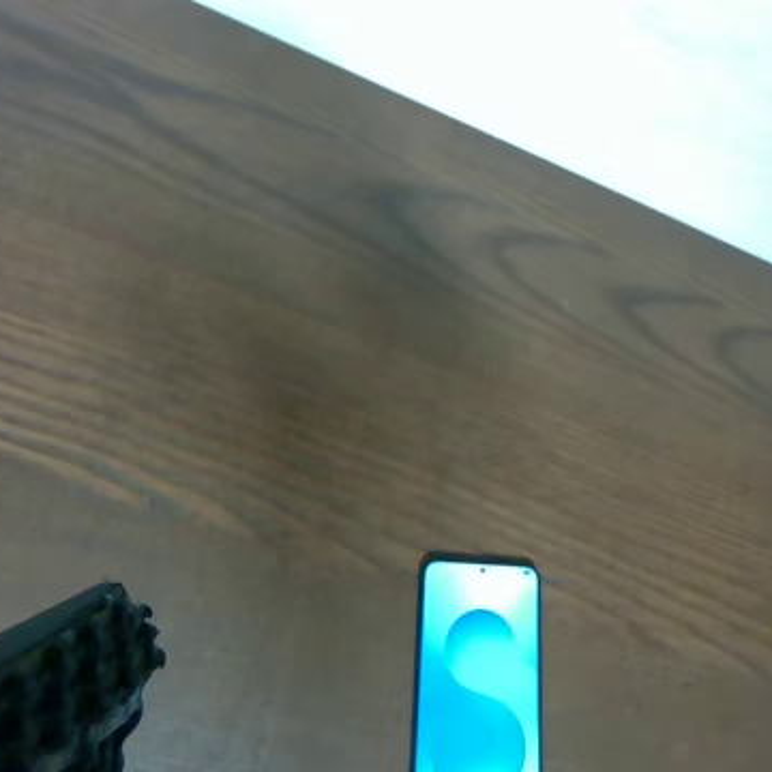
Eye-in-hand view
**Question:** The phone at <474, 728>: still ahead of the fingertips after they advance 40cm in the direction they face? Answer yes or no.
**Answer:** no

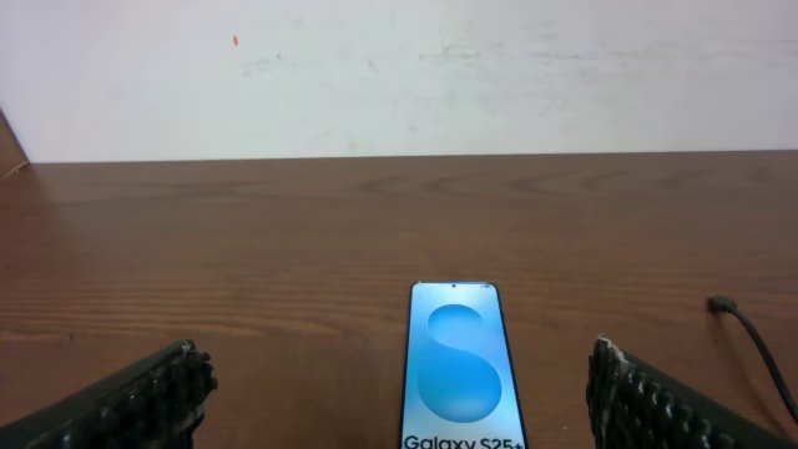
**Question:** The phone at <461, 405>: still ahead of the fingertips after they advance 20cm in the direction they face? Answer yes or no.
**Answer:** no

